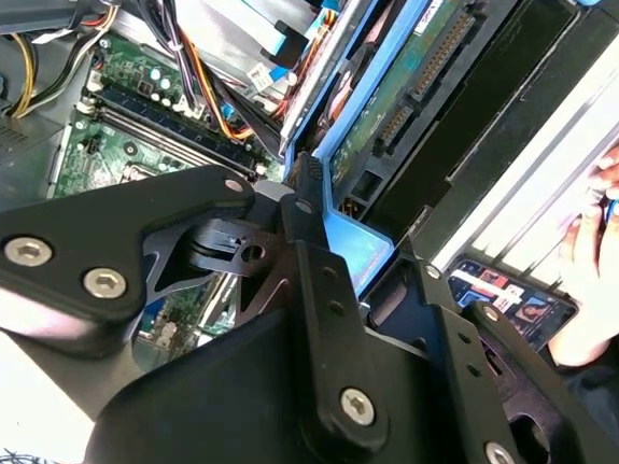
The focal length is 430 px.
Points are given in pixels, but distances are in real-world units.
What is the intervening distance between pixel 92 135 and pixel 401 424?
367 mm

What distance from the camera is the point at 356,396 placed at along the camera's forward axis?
0.065 m

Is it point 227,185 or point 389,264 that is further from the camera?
point 389,264

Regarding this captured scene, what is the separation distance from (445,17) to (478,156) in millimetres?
99

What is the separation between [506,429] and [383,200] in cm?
8.3

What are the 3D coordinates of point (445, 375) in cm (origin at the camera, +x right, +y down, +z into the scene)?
(2.6, 2.8, 8.2)

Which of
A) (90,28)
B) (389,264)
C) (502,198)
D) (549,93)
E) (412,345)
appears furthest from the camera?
(502,198)

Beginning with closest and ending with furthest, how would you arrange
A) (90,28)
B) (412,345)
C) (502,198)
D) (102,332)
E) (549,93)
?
(102,332) → (412,345) → (549,93) → (90,28) → (502,198)

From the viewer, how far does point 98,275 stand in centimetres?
6.7

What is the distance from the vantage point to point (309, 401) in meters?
0.063

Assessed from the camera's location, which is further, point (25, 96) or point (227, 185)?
point (25, 96)

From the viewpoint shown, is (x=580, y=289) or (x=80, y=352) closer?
(x=80, y=352)

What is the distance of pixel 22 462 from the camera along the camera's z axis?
1.744m

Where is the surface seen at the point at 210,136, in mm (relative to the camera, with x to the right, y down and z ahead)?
(-82, -80, 353)

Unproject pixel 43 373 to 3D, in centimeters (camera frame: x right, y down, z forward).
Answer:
(-3.8, 2.0, 5.9)

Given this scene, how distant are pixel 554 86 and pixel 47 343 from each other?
8.35 inches

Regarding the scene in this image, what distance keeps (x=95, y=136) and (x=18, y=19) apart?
14.9cm

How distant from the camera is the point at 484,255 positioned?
443 mm

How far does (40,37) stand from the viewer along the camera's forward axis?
0.249m

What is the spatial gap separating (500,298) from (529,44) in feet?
1.257

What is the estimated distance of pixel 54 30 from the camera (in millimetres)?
252

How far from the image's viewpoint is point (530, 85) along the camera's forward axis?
190 mm

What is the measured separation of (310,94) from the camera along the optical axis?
216mm
